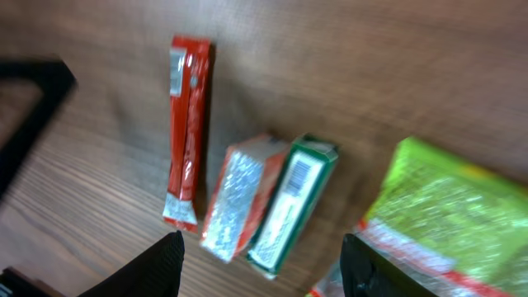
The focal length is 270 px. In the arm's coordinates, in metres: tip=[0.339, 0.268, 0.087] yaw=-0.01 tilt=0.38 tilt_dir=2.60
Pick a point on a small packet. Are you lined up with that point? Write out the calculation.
Small packet: pixel (256, 157)
Where the gripper would land: (298, 183)
Offset right in the picture ≈ -0.020 m
Offset up in the picture ≈ 0.017 m
Picture right, in the arm's axes = (cos(yaw), sin(yaw)) = (cos(-0.01), sin(-0.01)) = (1.000, -0.010)
Picture up, in the arm's axes = (-sin(yaw), cos(yaw)) = (0.010, 1.000)
Move = offset right * picture right + offset up * picture up = -0.020 * (1.000, -0.010) + 0.017 * (0.010, 1.000) = (-0.020, 0.017) m
Goal = tip + move = (0.339, 0.268) + (-0.020, 0.017) = (0.319, 0.285) m
Length of the move = sqrt((-0.020)^2 + 0.017^2) = 0.026 m
Lined up (within 0.02 m)? 0.026 >= 0.02, so no
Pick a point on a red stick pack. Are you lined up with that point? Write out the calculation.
Red stick pack: pixel (190, 49)
Where the gripper would land: (298, 183)
Offset right in the picture ≈ -0.087 m
Offset up in the picture ≈ 0.079 m
Picture right, in the arm's axes = (cos(yaw), sin(yaw)) = (cos(-0.01), sin(-0.01)) = (1.000, -0.010)
Picture up, in the arm's axes = (-sin(yaw), cos(yaw)) = (0.010, 1.000)
Move = offset right * picture right + offset up * picture up = -0.087 * (1.000, -0.010) + 0.079 * (0.010, 1.000) = (-0.086, 0.080) m
Goal = tip + move = (0.339, 0.268) + (-0.086, 0.080) = (0.253, 0.348) m
Length of the move = sqrt((-0.086)^2 + 0.080^2) = 0.117 m
Lined up (within 0.02 m)? 0.117 >= 0.02, so no
